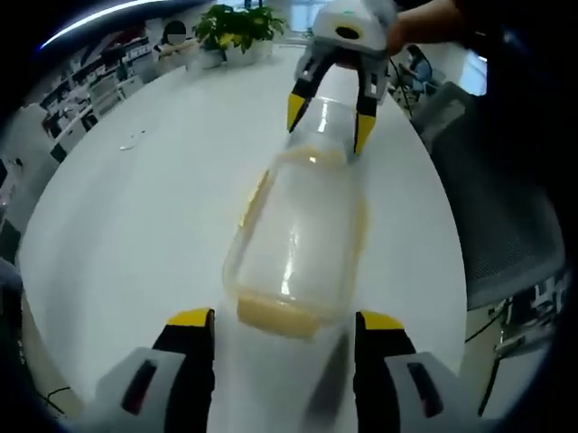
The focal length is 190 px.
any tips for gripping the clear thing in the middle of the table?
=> Grip it gently by its sides and don't squeeze hard, since thin clear plastic can flex or crack.
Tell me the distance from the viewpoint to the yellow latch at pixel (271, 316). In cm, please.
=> Measured from the camera, the yellow latch at pixel (271, 316) is 13.8 cm away.
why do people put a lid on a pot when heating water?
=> It traps heat and steam so the water boils faster.
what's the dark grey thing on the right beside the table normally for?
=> sitting on
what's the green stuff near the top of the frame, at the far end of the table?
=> It's leafy potted greenery.
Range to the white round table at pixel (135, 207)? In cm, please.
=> In camera coordinates, the white round table at pixel (135, 207) has a depth of 19.3 cm.
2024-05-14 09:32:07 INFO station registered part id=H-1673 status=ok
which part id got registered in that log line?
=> The registered part id is H-1673.
